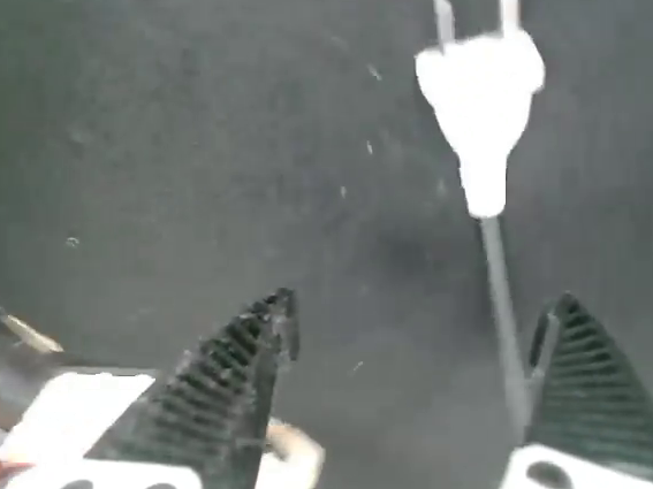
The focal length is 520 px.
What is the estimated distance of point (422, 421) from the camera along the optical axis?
19.9 centimetres

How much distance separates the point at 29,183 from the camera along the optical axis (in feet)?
0.51

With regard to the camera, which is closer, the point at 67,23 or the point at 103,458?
the point at 103,458

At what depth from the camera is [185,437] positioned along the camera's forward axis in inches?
3.34

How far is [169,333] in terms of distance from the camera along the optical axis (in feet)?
0.61

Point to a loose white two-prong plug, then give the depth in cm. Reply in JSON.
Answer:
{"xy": [478, 86], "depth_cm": 12.5}

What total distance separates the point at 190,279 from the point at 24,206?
53mm

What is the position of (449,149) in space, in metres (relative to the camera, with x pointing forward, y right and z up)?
(0.135, 0.032, 0.025)

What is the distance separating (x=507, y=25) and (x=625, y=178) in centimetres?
5.3

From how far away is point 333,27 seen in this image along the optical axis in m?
0.12

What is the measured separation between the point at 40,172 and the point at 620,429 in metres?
0.15

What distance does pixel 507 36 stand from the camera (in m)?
0.12

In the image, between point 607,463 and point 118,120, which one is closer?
point 607,463

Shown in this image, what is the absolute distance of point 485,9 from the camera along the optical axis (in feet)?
0.38

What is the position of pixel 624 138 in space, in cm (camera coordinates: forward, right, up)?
(12.9, 7.4, 2.6)

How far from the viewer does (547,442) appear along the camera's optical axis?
0.263 ft

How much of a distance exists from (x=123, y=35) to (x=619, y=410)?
13.0 cm

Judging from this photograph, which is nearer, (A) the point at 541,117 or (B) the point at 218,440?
(B) the point at 218,440
